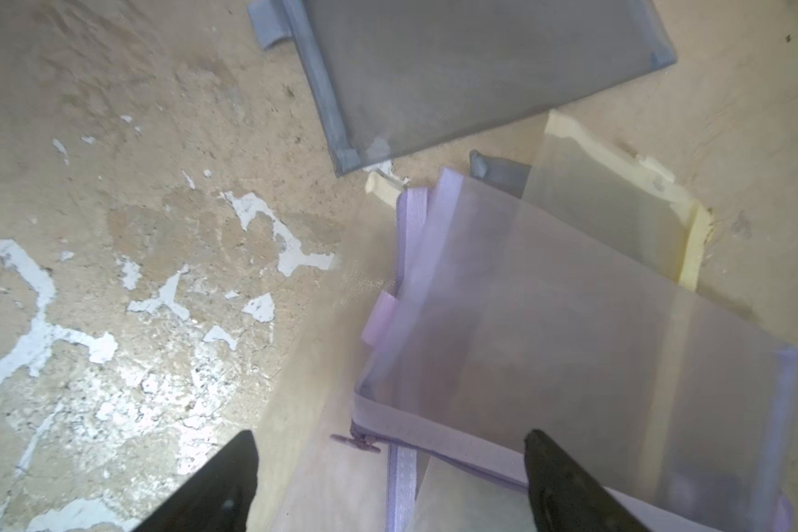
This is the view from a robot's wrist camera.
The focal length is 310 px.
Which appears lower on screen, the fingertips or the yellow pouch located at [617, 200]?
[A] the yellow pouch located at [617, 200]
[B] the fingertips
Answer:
B
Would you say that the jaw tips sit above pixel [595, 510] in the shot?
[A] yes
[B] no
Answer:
A
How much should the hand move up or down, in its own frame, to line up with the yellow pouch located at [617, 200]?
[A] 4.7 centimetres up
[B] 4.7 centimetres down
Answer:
A
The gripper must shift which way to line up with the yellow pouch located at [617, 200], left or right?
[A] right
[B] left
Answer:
A
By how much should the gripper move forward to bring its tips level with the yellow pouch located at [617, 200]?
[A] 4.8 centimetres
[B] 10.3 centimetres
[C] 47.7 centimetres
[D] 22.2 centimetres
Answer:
B
